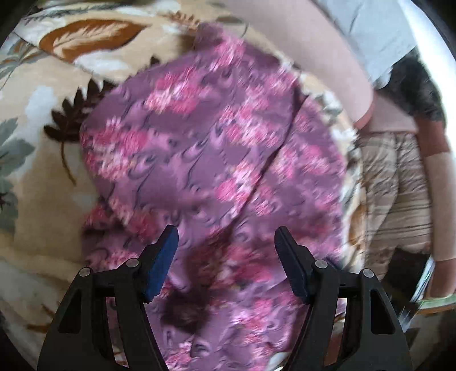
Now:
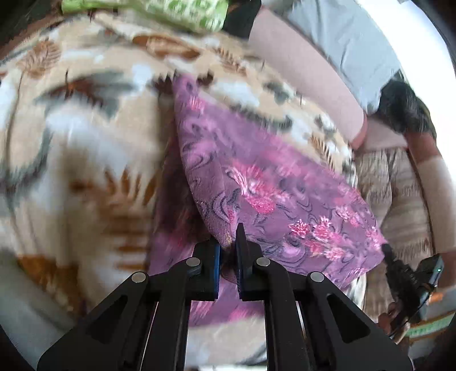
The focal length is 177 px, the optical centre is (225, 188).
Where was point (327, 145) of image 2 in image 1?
[330, 130]
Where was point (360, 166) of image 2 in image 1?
[366, 150]
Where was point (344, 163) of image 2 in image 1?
[348, 150]
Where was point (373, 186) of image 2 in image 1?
[379, 175]
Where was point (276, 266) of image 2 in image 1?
on the gripper
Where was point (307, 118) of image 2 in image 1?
hidden
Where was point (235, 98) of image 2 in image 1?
hidden
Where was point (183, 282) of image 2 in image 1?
on the gripper
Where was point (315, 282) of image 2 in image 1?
on the gripper
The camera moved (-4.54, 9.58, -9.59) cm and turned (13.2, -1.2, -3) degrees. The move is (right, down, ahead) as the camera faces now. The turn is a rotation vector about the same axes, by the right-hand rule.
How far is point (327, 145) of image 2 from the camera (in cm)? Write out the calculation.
In image 1: (330, 130)
Lens distortion: too large to triangulate
Estimated depth: about 48.9 cm
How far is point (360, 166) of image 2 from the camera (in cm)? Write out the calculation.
In image 1: (366, 150)
Lens distortion: too large to triangulate
Estimated depth: about 58.4 cm
